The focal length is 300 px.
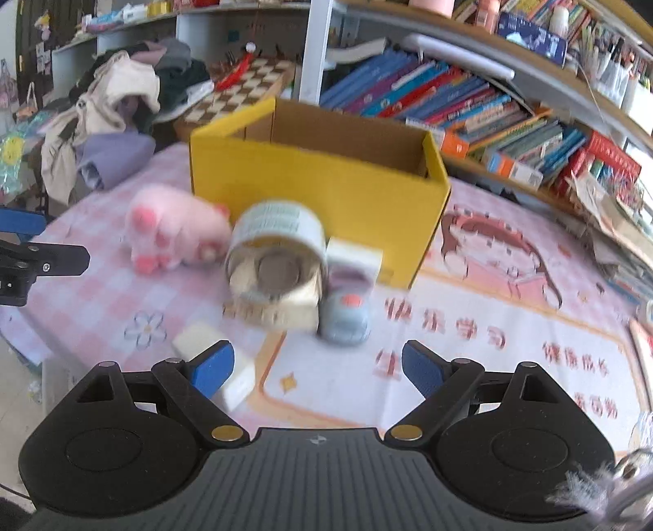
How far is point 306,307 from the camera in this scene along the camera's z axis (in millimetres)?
193

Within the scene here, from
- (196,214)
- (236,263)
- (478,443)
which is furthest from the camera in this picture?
(196,214)

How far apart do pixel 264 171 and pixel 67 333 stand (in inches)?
9.39

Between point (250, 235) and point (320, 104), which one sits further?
point (320, 104)

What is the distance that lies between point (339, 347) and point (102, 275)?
251 millimetres

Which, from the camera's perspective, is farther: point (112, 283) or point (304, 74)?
point (304, 74)

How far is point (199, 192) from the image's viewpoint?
0.29 m

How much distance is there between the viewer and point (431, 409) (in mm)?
63

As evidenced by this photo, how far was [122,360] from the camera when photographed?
204 mm

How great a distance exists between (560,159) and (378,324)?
66.8 cm

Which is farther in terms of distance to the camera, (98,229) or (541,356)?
(98,229)

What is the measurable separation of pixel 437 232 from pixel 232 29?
0.92m

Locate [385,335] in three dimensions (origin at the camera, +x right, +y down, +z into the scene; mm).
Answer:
(61, 56, 262)

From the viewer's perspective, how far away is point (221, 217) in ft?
0.91

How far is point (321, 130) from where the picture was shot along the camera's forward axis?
0.42m

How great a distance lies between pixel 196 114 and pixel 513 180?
683mm

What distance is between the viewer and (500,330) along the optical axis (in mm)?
282

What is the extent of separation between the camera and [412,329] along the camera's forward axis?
27.0 cm

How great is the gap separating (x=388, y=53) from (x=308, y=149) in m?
0.35

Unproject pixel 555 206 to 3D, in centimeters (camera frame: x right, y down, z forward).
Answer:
(55.3, -15.1, 53.5)

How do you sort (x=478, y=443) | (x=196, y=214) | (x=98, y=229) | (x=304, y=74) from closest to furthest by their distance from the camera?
(x=478, y=443)
(x=196, y=214)
(x=98, y=229)
(x=304, y=74)

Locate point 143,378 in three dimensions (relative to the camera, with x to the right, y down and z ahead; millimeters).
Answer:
(-52, 32, 76)

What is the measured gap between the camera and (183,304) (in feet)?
0.84
